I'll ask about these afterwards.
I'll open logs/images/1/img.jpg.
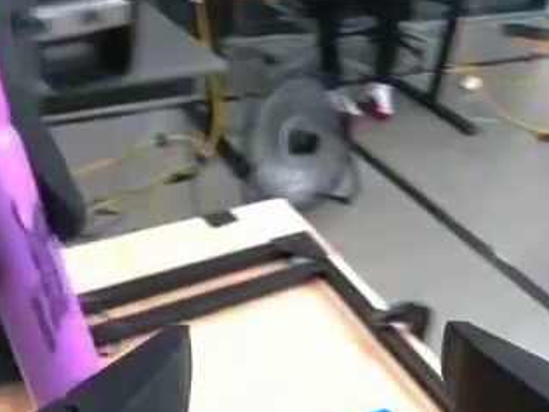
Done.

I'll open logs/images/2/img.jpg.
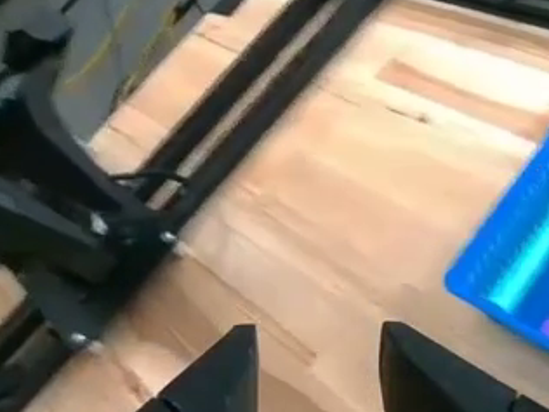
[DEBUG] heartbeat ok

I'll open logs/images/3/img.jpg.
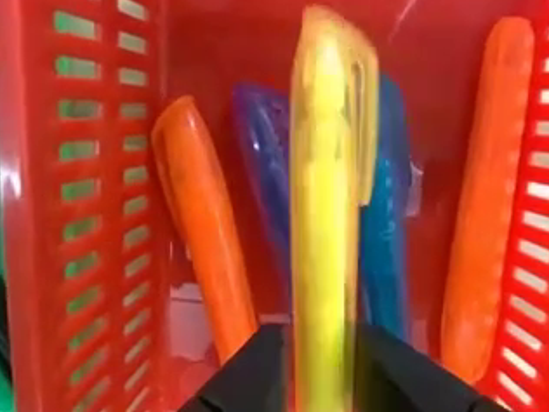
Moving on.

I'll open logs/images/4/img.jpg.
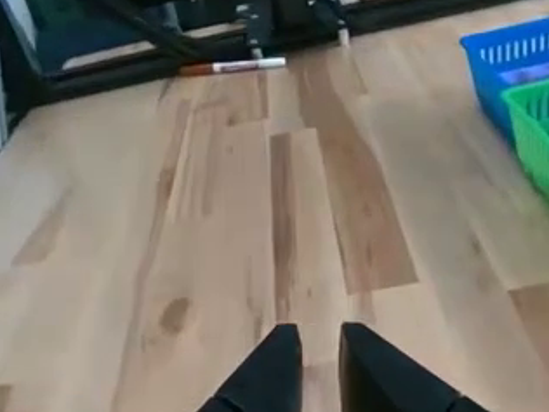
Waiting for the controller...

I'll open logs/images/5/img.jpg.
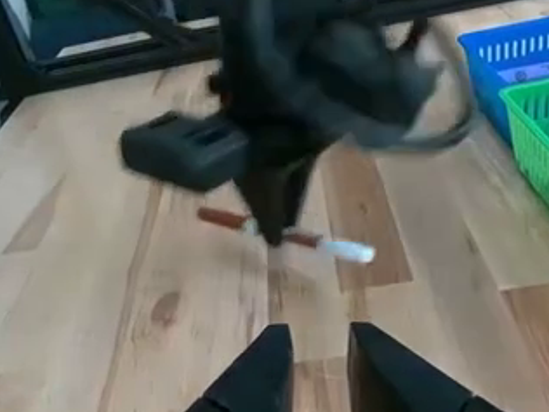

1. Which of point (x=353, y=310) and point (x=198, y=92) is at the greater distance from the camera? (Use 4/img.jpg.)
Looks like point (x=198, y=92).
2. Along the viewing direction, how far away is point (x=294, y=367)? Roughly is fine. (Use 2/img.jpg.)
It's roughly 0.4 meters from the lens.
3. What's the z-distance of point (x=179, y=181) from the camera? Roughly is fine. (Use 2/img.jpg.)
That's 0.5 meters.
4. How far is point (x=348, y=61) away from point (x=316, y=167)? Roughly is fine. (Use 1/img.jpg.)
About 1.5 meters apart.
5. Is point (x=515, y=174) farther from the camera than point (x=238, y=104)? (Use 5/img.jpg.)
Yes
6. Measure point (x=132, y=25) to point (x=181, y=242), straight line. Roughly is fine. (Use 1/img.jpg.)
Close to 0.6 meters.
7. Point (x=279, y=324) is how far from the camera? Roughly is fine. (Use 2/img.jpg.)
Maybe 0.4 meters.
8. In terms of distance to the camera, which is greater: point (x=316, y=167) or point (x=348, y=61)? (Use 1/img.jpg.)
Point (x=348, y=61) is the more distant one.
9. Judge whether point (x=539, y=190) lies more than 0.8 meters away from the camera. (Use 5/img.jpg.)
No
